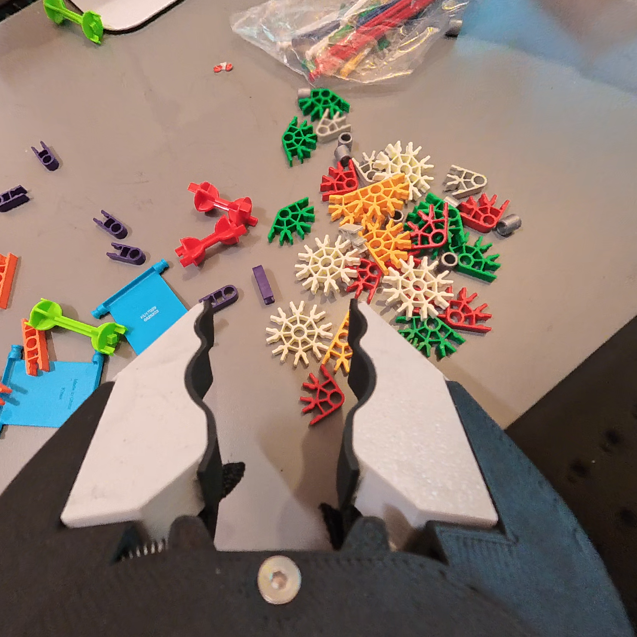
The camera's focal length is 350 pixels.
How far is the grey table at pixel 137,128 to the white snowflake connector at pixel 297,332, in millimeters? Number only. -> 199
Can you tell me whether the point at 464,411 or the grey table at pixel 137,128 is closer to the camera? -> point at 464,411
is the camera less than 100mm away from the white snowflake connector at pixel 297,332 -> no
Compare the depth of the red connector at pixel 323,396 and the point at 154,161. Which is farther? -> point at 154,161
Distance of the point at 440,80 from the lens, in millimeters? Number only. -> 267
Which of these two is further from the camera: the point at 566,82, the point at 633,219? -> point at 566,82
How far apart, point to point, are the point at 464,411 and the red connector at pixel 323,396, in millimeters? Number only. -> 111
